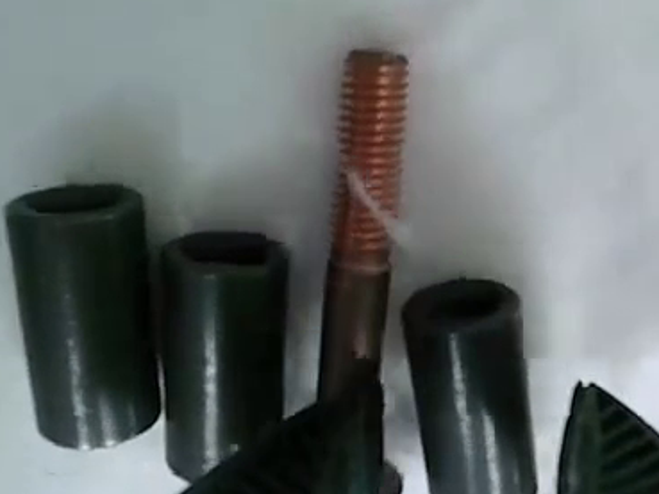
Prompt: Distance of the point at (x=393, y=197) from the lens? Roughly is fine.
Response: 117 mm

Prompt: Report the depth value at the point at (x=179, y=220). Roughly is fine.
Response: 123 mm

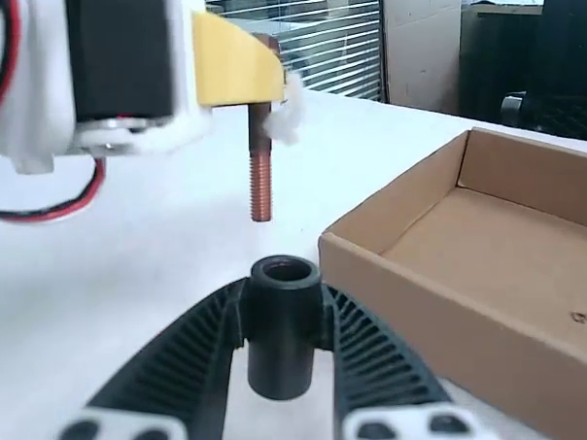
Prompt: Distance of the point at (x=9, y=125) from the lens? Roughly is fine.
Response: 102 mm

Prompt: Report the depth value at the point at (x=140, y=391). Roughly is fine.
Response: 85 mm

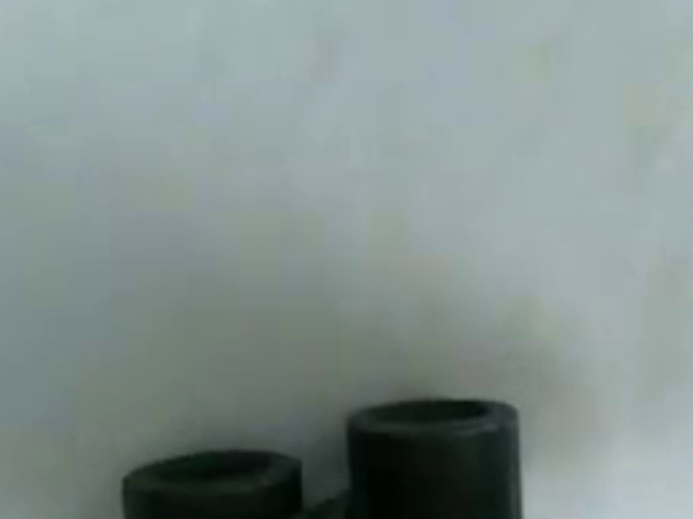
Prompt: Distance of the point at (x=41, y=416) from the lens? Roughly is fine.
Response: 127 mm

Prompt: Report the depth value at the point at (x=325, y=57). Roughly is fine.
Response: 132 mm

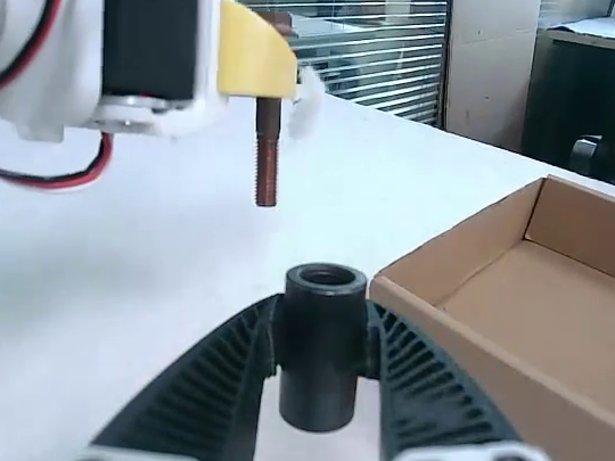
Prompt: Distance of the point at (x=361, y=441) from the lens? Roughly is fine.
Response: 181 mm

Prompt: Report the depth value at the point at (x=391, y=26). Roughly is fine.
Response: 920 mm

